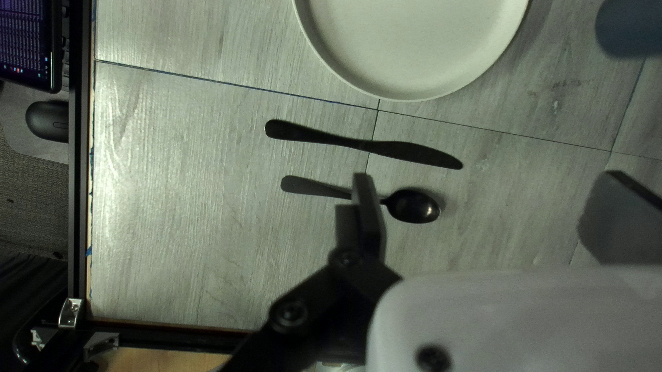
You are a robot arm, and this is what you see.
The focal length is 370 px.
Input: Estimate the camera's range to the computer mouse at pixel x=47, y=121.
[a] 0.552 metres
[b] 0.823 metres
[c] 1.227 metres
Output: b
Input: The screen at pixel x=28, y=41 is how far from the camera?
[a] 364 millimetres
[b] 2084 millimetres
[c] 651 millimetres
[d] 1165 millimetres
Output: a
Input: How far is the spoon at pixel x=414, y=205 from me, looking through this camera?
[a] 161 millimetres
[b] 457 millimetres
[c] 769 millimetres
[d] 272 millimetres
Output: b
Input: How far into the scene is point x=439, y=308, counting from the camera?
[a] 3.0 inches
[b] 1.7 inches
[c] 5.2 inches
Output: a
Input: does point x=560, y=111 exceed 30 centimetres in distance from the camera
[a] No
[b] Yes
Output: b
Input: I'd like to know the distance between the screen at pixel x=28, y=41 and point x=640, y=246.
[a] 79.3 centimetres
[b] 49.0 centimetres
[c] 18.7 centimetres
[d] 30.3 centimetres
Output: b
